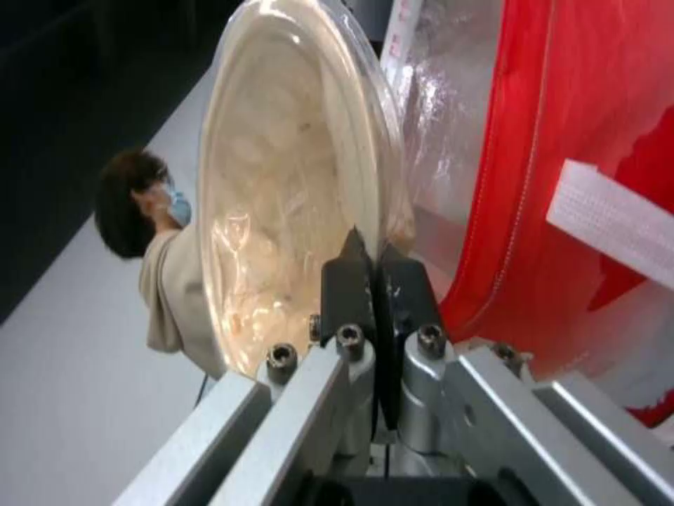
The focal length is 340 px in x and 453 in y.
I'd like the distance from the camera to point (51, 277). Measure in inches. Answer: 110.4 inches
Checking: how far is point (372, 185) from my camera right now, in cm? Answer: 13.2 centimeters
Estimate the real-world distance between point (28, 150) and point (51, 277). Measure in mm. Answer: 806 millimeters
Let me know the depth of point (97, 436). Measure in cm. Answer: 234.3 centimeters
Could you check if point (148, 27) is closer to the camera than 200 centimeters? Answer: No
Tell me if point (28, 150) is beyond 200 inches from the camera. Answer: No
